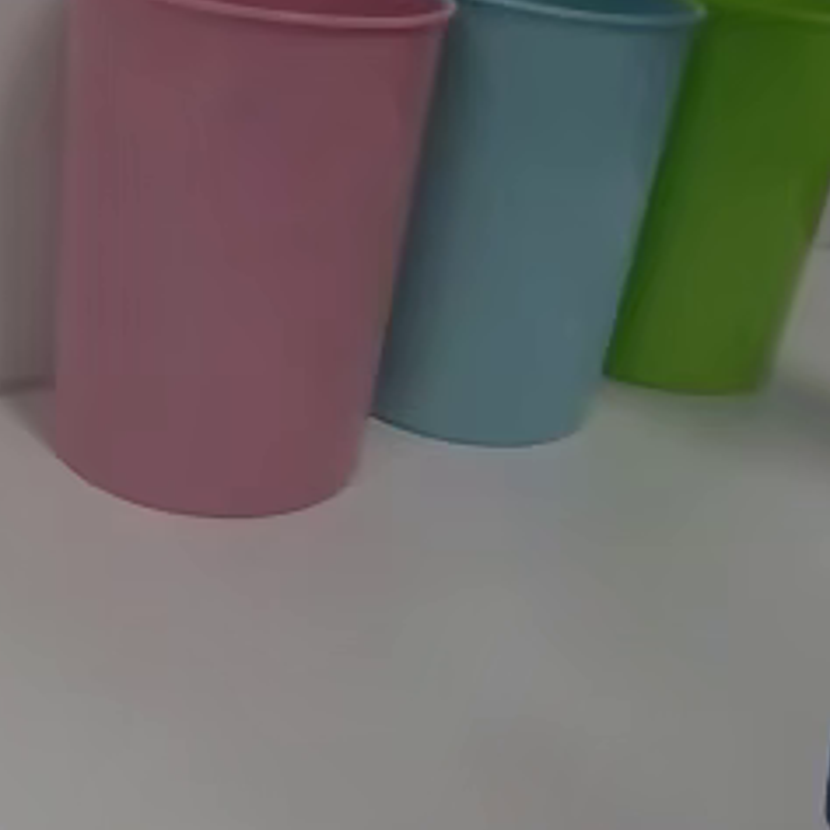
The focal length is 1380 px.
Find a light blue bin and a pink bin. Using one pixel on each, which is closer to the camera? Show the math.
Light blue bin: pixel (548, 120), depth ≈ 56.7 cm
Pink bin: pixel (239, 176), depth ≈ 48.6 cm
Comparison: 48.6 < 56.7
Answer: pink bin
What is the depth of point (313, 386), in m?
0.541
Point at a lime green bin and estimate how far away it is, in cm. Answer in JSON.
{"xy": [758, 131], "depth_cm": 65.5}
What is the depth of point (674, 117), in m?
0.641
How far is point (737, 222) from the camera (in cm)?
67.3
